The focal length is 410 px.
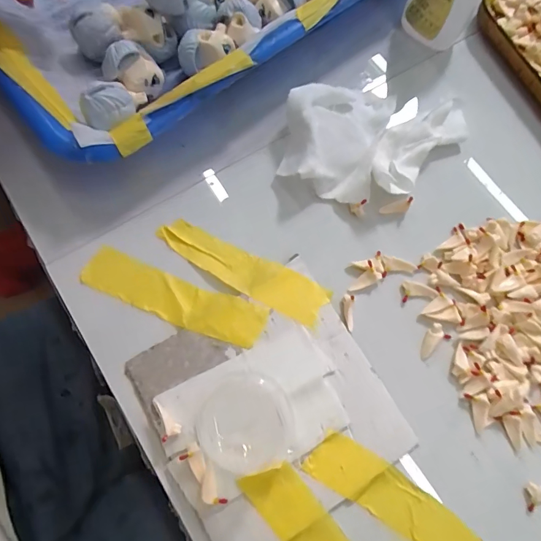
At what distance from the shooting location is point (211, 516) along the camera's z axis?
0.525ft

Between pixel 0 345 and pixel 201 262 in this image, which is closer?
pixel 201 262

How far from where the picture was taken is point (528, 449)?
173 millimetres

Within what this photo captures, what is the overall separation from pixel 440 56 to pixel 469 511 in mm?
235

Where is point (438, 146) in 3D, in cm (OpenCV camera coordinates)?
(8.5, -6.3, 20.7)

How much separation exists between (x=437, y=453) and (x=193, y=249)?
0.139 meters

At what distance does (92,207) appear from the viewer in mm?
197

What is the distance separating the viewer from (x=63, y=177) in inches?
7.48

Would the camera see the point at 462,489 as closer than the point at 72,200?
Yes

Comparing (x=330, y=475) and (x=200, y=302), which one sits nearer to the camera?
(x=330, y=475)

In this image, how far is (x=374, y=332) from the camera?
0.187m

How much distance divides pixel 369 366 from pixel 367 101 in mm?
142

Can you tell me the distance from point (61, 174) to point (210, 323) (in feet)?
0.314

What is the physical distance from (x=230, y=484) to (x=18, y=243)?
0.766 metres

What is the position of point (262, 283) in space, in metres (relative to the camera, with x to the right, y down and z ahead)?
(-0.004, 0.006, 0.188)

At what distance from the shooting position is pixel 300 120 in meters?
0.197

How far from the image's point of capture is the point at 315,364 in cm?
17.7

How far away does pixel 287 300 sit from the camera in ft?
0.613

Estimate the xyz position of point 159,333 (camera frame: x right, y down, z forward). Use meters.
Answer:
(-0.048, 0.028, 0.182)

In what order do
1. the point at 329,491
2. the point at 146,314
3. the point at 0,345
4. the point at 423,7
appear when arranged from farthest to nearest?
1. the point at 0,345
2. the point at 423,7
3. the point at 146,314
4. the point at 329,491

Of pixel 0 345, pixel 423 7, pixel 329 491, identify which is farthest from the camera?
pixel 0 345

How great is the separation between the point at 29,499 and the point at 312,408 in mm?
230

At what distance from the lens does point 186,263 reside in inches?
7.64
